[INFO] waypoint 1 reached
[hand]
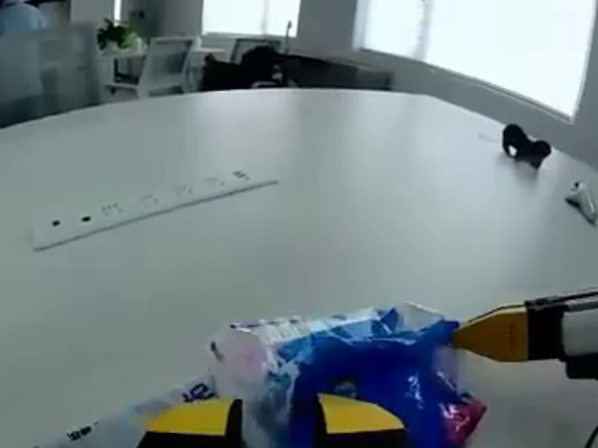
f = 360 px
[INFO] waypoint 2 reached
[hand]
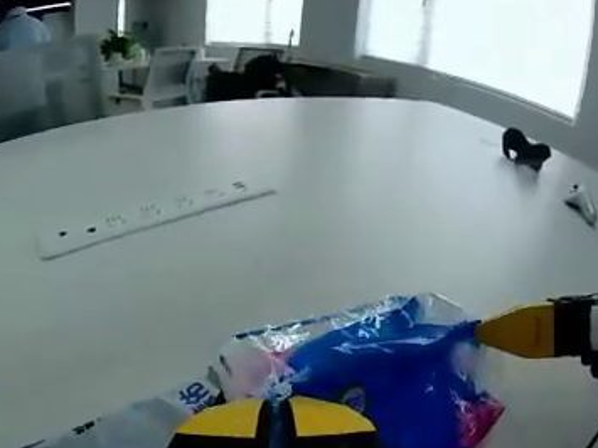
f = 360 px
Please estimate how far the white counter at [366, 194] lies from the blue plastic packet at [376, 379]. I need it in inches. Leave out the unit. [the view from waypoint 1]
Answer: 12.6
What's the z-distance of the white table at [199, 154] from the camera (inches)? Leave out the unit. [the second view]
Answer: 22.1
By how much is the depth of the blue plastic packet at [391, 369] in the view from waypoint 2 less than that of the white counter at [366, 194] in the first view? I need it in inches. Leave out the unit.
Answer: 11.9
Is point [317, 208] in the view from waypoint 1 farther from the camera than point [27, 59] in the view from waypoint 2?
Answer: No
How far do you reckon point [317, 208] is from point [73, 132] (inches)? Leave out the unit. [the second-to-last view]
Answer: 19.6
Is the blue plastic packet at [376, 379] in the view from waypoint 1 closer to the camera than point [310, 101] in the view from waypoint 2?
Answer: Yes
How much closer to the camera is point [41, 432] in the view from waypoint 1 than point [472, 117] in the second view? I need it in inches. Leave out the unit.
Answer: 54.3
